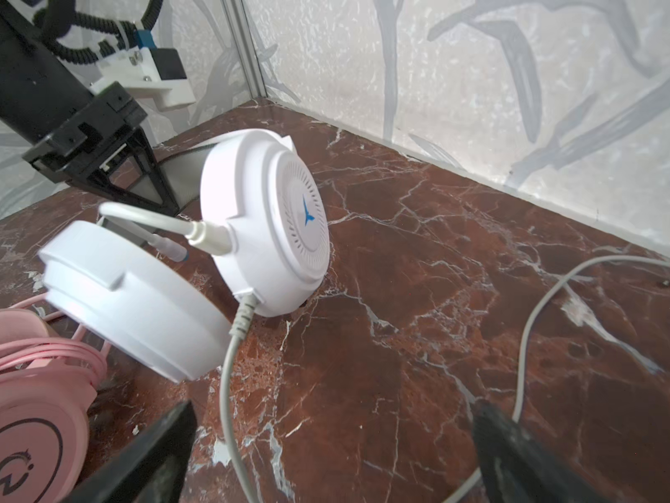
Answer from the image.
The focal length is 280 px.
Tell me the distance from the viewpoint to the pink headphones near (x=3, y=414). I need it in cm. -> 16.1 cm.
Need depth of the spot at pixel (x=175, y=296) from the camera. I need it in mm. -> 126 mm.
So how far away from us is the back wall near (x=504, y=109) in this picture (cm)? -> 33.1 cm.
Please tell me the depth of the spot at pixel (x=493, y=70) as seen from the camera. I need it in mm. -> 319 mm.
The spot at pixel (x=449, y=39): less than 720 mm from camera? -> Yep.
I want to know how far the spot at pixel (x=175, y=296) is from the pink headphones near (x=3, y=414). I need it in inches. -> 5.7 in.
